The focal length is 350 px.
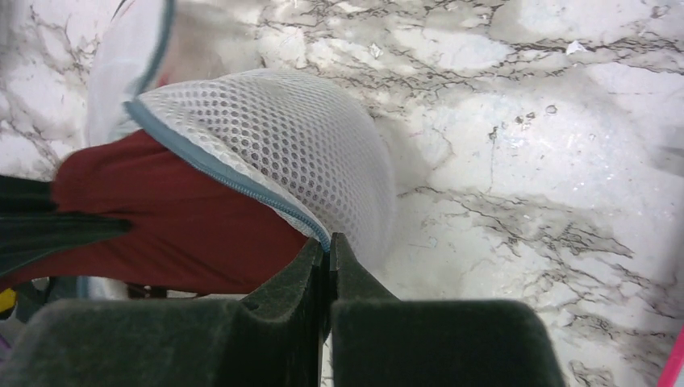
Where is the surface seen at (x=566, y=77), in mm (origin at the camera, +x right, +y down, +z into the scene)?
(135, -72, 211)

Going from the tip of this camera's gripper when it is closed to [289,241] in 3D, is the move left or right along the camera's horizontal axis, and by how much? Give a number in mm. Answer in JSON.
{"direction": "left", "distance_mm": 20}

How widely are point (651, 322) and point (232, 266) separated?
24.9 centimetres

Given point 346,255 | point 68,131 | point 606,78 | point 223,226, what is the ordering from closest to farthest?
1. point 346,255
2. point 223,226
3. point 606,78
4. point 68,131

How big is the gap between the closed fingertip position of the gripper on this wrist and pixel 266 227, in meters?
0.033

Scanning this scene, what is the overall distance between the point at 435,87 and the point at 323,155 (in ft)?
0.399

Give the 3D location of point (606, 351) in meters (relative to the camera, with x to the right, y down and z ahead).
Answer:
(0.167, 0.099, 0.220)

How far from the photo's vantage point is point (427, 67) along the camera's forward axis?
0.236 meters

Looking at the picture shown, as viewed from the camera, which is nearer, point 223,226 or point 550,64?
point 223,226

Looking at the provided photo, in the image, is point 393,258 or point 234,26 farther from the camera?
point 234,26

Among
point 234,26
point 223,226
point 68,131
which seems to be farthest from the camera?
point 68,131

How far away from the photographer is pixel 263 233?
165 millimetres

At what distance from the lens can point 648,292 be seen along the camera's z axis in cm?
20.9

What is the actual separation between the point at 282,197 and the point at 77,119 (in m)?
0.338

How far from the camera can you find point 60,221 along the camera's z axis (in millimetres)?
129

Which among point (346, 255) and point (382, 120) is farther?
point (382, 120)

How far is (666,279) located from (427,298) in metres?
0.142

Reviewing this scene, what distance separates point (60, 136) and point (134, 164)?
0.302m

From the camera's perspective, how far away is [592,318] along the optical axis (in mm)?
221

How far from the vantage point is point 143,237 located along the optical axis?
6.32 inches

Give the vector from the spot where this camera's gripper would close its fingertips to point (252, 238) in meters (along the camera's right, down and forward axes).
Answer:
(-0.037, 0.002, 0.017)

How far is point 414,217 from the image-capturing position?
0.250 meters

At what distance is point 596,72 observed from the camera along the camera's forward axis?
206 millimetres

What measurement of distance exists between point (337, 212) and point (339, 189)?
0.033 feet

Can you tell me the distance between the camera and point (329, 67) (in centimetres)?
25.8

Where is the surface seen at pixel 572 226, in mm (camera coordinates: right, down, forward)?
(144, 20, 219)

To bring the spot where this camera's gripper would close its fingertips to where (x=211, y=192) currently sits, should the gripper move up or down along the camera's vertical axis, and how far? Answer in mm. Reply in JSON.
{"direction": "up", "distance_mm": 20}
